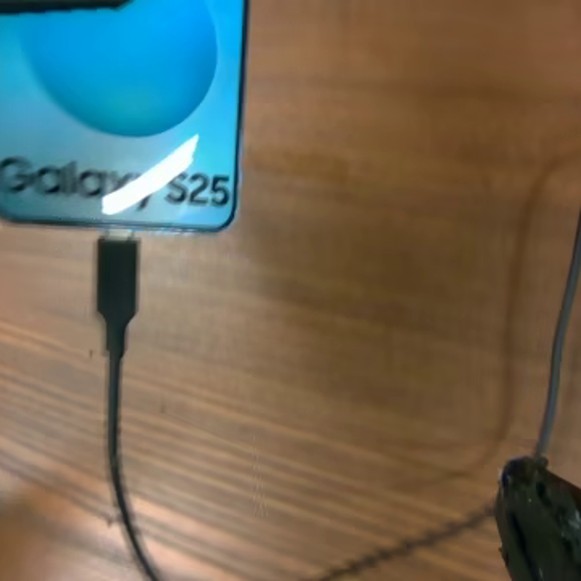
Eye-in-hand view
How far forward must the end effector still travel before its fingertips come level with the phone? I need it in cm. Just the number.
8.0
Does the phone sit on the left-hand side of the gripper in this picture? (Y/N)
Y
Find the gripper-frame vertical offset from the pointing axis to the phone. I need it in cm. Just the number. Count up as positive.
6.4
